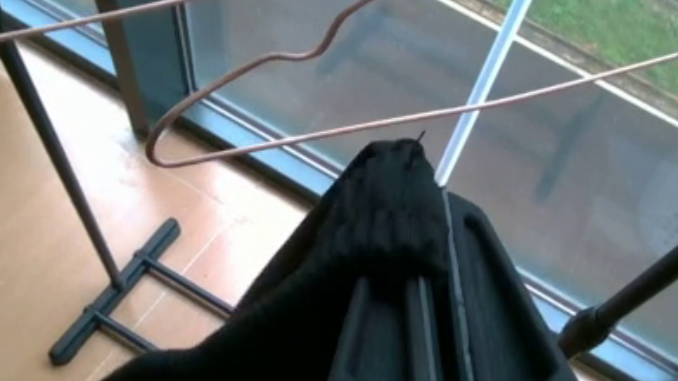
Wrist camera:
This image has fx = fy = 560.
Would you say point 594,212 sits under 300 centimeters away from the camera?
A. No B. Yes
B

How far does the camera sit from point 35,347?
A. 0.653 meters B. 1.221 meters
B

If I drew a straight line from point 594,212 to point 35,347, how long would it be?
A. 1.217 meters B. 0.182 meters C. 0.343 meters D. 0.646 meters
A

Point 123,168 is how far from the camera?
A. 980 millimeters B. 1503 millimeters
B

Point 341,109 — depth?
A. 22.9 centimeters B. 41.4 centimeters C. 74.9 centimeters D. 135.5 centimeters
D

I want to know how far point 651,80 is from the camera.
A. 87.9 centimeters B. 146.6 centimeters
A

